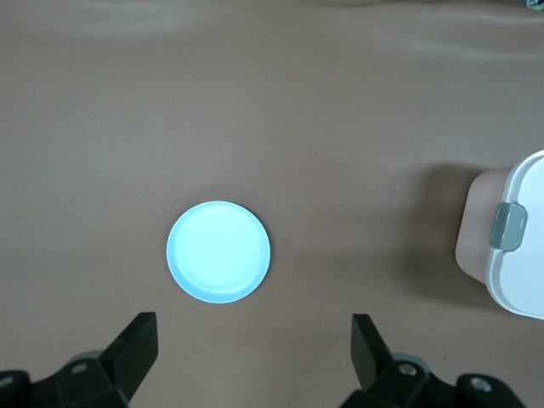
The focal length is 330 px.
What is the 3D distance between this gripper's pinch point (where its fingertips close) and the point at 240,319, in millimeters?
480

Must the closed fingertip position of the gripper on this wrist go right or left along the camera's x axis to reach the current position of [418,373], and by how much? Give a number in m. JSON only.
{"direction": "right", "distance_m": 0.055}

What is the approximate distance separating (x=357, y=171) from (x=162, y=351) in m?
0.50

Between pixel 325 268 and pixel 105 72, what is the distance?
0.53 metres

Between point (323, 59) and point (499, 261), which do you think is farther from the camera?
point (323, 59)

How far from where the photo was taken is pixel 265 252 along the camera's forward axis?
0.59m

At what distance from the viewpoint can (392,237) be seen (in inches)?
23.90

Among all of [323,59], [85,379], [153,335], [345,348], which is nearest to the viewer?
[85,379]

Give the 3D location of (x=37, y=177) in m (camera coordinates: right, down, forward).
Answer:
(-0.434, -0.056, 0.598)

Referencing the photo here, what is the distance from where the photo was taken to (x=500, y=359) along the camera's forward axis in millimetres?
624

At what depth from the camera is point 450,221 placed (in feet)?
1.99

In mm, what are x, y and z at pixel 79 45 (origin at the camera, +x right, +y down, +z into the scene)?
(-348, -289, 582)

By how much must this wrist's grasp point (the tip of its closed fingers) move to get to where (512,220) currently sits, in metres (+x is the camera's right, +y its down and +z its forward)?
(0.336, -0.044, 0.283)

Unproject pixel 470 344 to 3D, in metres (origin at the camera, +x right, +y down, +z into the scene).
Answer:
(0.373, 0.261, 0.622)

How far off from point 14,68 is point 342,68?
0.58 m

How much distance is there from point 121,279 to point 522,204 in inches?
26.00

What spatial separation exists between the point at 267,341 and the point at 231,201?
0.895 feet

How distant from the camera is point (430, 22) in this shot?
1.899ft

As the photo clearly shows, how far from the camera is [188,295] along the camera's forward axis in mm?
614

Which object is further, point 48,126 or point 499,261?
point 48,126

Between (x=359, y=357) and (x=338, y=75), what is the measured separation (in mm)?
543

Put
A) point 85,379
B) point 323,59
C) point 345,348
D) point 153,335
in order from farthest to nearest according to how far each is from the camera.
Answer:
point 345,348
point 323,59
point 153,335
point 85,379

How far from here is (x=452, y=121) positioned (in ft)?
1.94

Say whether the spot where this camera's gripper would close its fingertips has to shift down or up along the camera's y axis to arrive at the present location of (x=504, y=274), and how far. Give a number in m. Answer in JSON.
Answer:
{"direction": "down", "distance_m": 0.030}

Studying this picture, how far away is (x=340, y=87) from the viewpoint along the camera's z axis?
587 mm

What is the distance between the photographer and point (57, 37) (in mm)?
581
